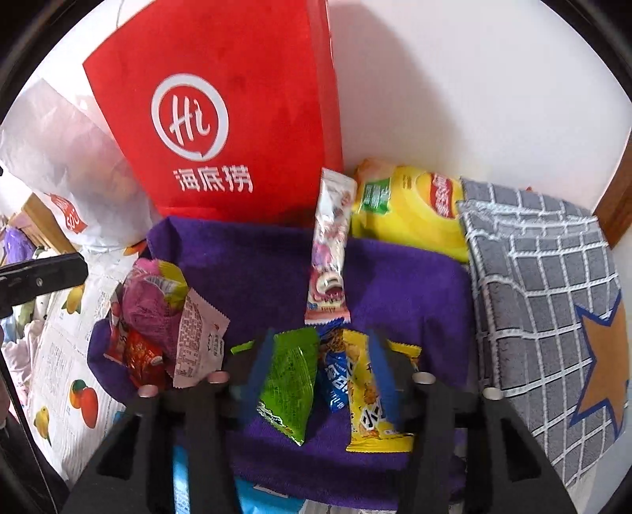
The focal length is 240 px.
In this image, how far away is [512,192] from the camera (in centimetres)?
20.1

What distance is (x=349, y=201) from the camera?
20.0cm

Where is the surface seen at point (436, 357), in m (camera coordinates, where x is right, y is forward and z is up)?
(0.087, 0.161, -0.067)

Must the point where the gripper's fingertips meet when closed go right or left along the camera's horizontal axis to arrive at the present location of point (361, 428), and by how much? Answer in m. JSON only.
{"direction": "right", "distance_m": 0.026}

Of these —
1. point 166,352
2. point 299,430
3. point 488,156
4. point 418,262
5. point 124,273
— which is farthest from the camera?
point 124,273

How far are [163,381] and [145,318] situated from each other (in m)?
0.06

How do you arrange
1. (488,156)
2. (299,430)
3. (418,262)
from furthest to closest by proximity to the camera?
1. (488,156)
2. (418,262)
3. (299,430)

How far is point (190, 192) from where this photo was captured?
221mm

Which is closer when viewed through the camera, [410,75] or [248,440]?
[248,440]

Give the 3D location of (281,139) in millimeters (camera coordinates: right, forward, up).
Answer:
(-28, 155, 92)

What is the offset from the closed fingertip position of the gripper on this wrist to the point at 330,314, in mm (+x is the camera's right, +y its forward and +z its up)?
(6, 72, -1)

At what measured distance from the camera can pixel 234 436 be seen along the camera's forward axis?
0.497ft

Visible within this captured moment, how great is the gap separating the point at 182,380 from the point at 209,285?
11.6cm

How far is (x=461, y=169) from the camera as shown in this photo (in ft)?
0.82

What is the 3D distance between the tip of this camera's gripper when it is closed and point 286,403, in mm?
52

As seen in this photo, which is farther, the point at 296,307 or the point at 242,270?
the point at 242,270

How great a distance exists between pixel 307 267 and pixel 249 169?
0.10 m

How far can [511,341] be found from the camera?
12.6cm

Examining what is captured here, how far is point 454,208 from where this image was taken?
0.22 meters

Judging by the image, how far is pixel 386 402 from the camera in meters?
0.07

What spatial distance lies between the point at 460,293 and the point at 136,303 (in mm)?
270

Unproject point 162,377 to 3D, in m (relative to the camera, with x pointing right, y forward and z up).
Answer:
(-0.137, 0.163, -0.094)

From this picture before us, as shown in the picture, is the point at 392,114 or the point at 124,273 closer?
the point at 392,114

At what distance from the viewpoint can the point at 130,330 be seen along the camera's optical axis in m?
0.16

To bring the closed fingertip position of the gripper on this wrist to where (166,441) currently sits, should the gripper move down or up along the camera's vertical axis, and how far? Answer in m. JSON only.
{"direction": "down", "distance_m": 0.021}

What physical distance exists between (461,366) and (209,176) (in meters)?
0.26

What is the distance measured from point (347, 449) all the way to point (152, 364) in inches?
6.53
